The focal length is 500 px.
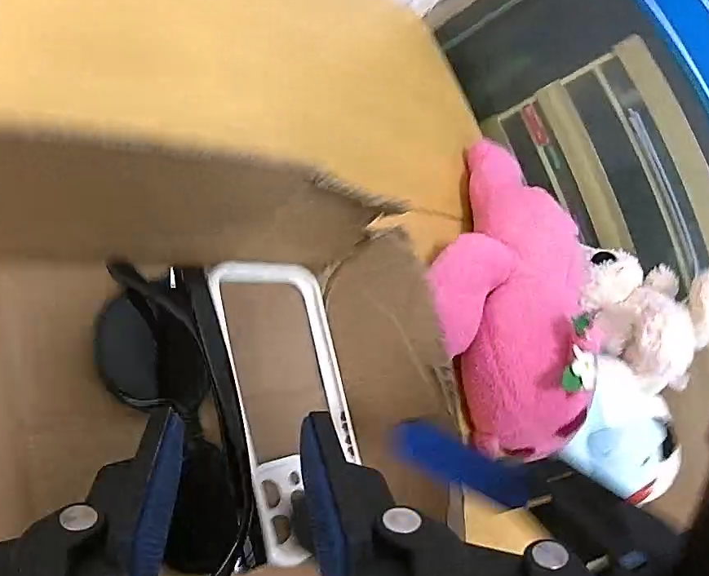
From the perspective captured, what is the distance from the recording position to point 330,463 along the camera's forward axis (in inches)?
3.87

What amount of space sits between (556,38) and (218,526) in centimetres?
77.4

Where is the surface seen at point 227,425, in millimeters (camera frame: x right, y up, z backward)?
(-51, -57, -196)

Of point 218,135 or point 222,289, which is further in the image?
point 218,135

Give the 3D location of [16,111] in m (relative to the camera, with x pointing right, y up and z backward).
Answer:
(-0.158, 0.088, -0.190)

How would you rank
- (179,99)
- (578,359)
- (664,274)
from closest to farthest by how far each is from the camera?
(179,99), (578,359), (664,274)

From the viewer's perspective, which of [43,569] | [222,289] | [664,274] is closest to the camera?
[43,569]

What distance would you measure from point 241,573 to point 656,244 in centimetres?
65.3

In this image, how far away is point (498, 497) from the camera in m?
0.169

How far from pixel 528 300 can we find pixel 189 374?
0.259 metres

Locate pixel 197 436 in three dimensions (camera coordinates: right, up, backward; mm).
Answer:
(-62, -61, -190)

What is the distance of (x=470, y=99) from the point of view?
77.7 cm

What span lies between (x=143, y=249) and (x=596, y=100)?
68.0 centimetres

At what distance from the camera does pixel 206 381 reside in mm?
197

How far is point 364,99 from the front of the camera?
45.1 centimetres

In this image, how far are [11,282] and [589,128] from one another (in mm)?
729

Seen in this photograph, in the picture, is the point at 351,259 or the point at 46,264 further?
the point at 351,259

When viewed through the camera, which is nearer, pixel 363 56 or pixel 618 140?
pixel 363 56

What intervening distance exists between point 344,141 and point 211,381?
25.8 centimetres

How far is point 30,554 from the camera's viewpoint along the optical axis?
5.6cm

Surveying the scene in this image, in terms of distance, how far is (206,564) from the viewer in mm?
172

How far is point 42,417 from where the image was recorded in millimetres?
158

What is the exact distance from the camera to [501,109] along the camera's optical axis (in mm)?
743
